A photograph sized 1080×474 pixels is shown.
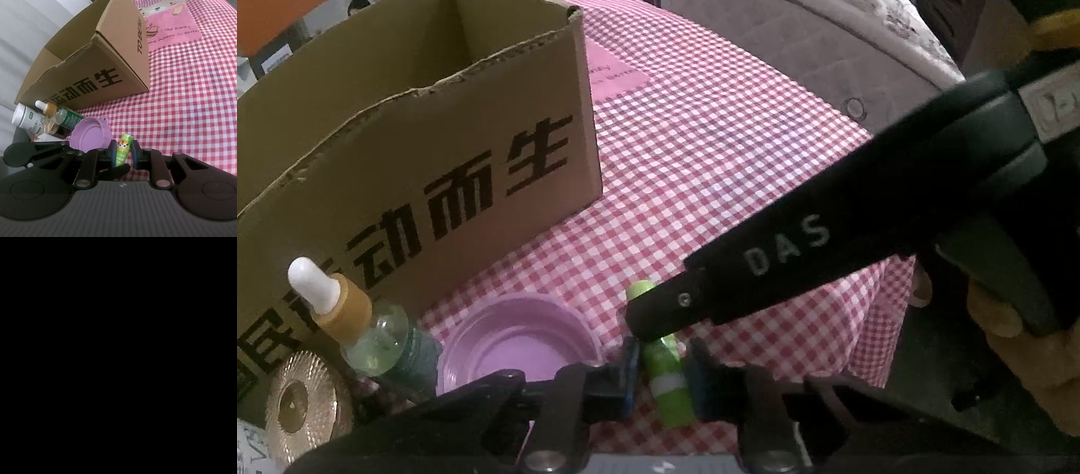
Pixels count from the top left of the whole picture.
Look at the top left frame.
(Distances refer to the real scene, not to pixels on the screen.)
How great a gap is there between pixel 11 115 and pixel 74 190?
128.1 cm

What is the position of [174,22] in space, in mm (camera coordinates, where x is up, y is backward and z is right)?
(180, -192, 105)

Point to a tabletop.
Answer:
(203, 102)

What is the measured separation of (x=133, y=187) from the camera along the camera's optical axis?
5.6cm

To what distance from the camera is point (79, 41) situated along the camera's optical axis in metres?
0.323

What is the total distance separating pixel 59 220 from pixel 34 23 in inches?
66.64

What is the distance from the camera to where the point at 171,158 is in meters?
0.088

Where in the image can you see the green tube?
(123,148)

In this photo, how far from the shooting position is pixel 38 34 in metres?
1.063

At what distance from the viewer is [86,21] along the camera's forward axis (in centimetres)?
26.6

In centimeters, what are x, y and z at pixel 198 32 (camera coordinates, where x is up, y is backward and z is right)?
(13.8, -15.6, 12.7)

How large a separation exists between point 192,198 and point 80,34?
1.280ft

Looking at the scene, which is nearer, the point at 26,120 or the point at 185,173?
the point at 185,173

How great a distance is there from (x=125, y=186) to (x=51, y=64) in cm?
41.2

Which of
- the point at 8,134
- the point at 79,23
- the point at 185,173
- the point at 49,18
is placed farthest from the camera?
the point at 49,18

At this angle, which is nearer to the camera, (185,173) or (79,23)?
(185,173)

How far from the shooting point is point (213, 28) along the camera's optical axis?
13.9cm

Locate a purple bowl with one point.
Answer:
(89,138)

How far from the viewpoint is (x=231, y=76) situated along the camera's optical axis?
0.368ft

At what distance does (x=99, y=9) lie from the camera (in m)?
0.236

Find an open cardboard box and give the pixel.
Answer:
(92, 73)
